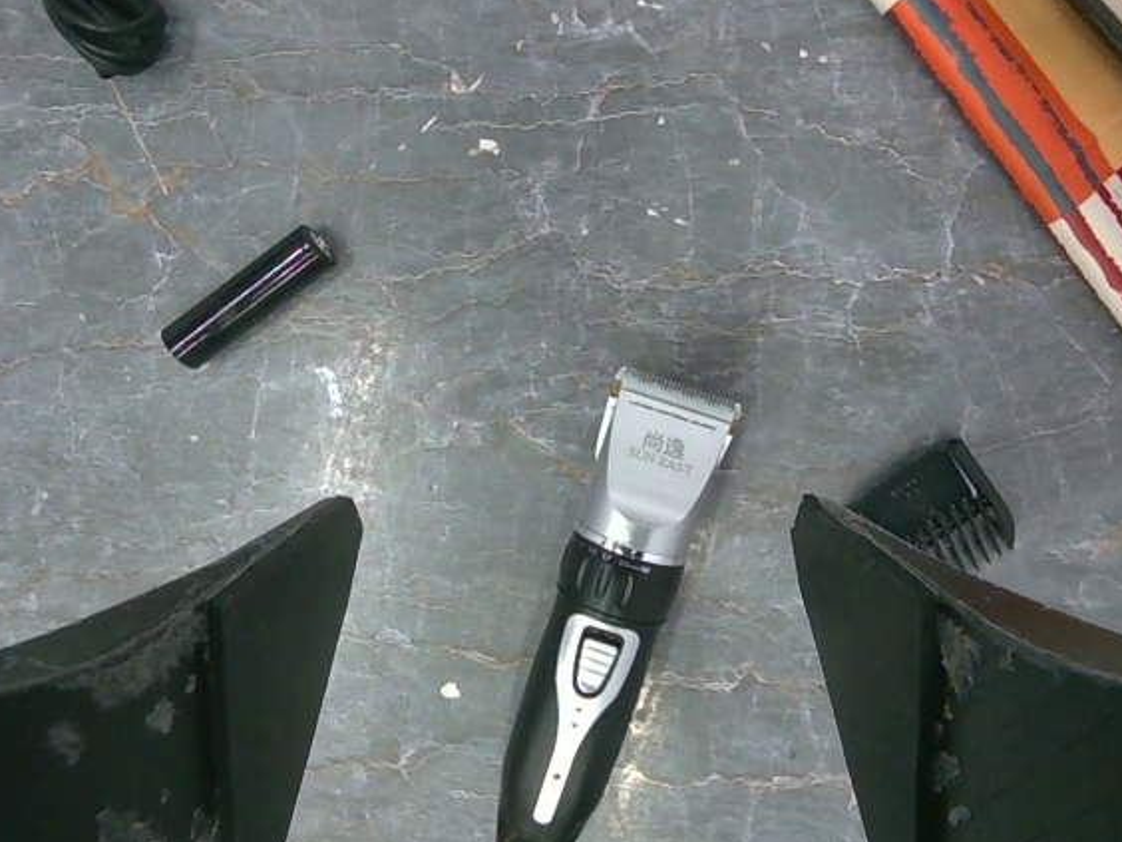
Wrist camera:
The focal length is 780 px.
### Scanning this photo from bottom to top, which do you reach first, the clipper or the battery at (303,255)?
the clipper

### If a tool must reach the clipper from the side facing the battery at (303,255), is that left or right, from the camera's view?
left

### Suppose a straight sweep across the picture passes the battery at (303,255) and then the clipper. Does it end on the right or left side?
right

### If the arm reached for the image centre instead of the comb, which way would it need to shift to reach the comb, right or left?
right

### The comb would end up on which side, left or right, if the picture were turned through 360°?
right

